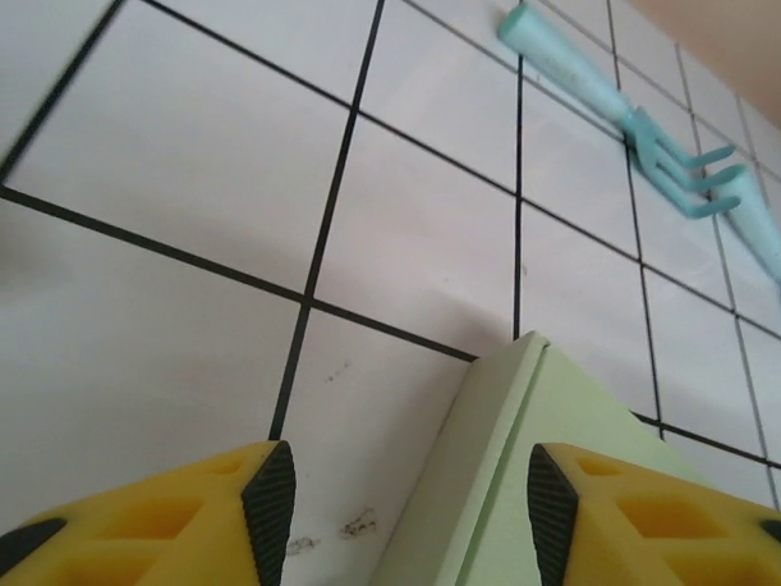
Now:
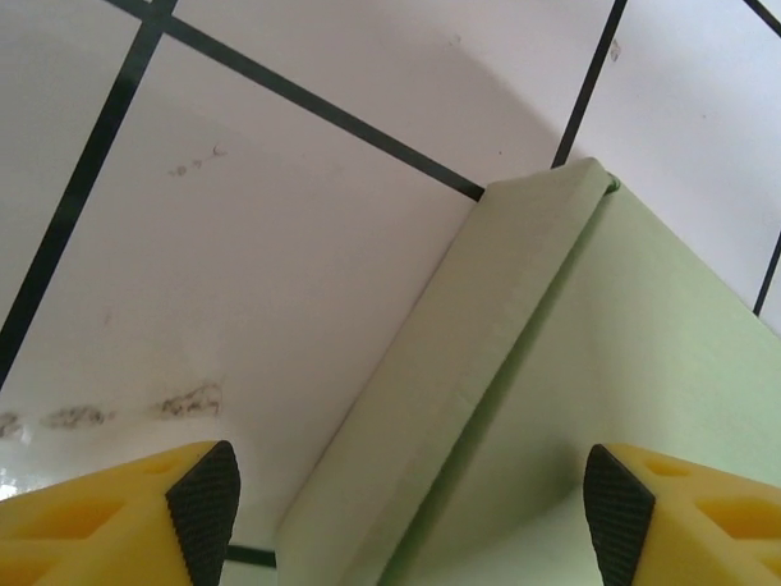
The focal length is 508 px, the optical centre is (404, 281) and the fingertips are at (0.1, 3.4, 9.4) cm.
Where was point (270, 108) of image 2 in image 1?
[367, 335]
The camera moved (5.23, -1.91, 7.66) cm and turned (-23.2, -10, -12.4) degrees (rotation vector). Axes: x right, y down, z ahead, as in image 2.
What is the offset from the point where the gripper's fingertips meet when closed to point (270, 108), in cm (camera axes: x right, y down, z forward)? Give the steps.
Match in image 1: (367, 335)
Lens distortion: small
Corrected for the turn = (367, 335) rotated by (23.2, 10, 12.4) degrees = (469, 126)
Shift in x = 469 - 270 = 199 px
Pixels from centre = 469 - 404 = 65 px
Depth = (focal length × move right - pixels from centre × move ahead) / shift = (508 × 5.23 - 65 × 7.66) / 199 = (2656.84 - 497.9) / 199 = 2158.94 / 199 = 10.8 cm
Right of the camera = (x - centre x) × depth / focal length = (270 - 404) × 10.8 / 508 = -2.8 cm
Down from the camera = (y - centre y) × depth / focal length = (108 - 281) × 10.8 / 508 = -3.7 cm
From the fingertips = (right, down, depth) - fingertips = (-2.8, -3.7, 10.8) - (0.1, 3.4, 9.4) = (-2.9, -7.1, 1.4) cm
Is that point where the fingertips would close? no
